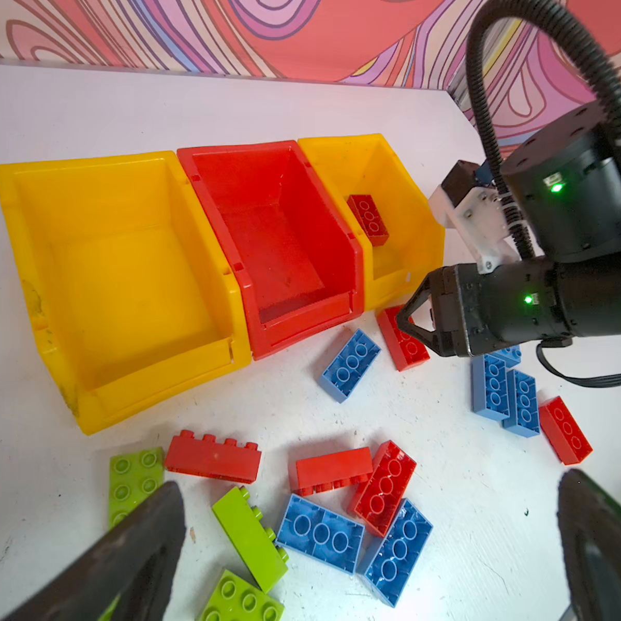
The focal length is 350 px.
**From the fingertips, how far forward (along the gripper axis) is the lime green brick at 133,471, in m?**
Approx. 0.108 metres.

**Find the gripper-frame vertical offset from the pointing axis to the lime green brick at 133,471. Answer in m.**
Down: 0.117 metres.

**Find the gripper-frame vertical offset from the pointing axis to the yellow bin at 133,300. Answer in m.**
Down: 0.048 metres.

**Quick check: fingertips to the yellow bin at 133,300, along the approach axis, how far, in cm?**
Approx. 21.8 centimetres.

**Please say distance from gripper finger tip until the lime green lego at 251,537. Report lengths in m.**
Approx. 0.187 metres.

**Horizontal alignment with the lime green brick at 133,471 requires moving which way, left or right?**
Left.

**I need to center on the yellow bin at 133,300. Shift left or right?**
Left.

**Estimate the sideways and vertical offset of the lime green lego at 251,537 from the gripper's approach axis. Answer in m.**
Left: 0.068 metres / down: 0.152 metres.

